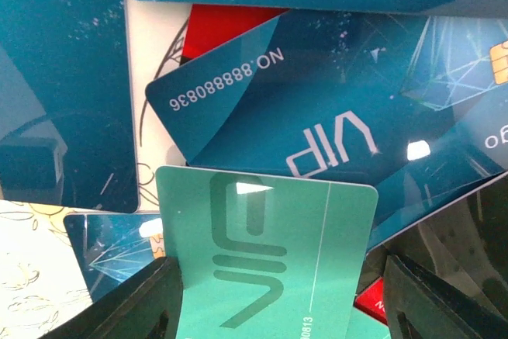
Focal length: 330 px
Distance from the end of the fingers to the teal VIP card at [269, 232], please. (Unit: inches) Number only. 0.7
